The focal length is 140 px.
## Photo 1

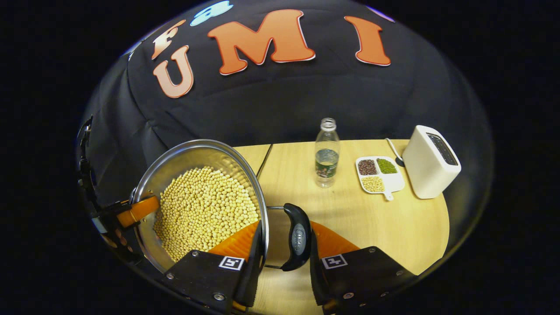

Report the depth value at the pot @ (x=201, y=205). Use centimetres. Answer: 17.5 cm
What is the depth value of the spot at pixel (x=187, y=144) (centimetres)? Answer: 18.6 cm
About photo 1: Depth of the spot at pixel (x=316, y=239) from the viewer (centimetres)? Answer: 9.4 cm
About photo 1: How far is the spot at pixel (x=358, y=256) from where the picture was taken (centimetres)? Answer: 5.9 cm
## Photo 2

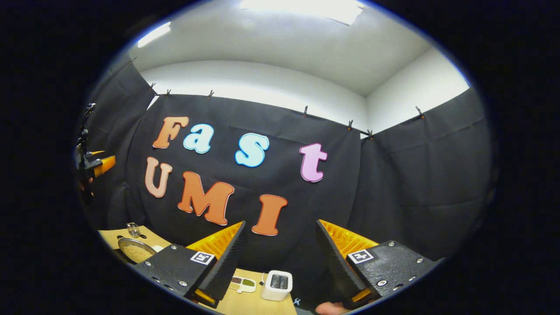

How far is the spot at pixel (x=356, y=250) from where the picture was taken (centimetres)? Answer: 7.0 cm
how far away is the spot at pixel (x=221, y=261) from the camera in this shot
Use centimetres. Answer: 6.3 cm
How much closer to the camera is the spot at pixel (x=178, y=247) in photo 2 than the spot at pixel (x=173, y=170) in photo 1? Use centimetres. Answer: 13.6 cm
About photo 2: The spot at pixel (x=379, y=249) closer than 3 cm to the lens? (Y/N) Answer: N
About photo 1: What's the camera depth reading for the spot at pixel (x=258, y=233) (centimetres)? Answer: 10.4 cm
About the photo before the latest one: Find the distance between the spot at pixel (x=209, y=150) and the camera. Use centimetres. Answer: 18.2 cm
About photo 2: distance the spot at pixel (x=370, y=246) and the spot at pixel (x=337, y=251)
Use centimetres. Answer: 2.3 cm
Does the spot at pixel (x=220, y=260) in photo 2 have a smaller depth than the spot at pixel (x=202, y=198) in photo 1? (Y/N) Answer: Y
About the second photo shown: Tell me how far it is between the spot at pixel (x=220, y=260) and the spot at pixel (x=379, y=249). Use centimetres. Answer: 9.3 cm
